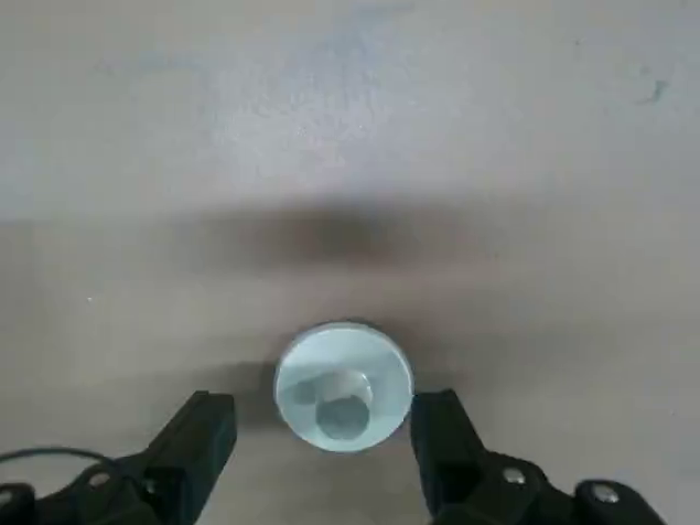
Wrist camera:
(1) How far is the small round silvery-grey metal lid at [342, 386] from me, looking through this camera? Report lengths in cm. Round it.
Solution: ~18 centimeters
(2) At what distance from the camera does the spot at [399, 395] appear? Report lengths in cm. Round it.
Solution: ~19 centimeters
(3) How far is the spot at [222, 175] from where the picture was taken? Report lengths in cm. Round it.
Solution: ~18 centimeters
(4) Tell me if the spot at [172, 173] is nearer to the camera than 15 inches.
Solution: yes
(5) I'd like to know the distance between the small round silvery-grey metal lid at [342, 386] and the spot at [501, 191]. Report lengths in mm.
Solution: ~107 millimeters
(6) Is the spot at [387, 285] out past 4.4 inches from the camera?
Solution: yes
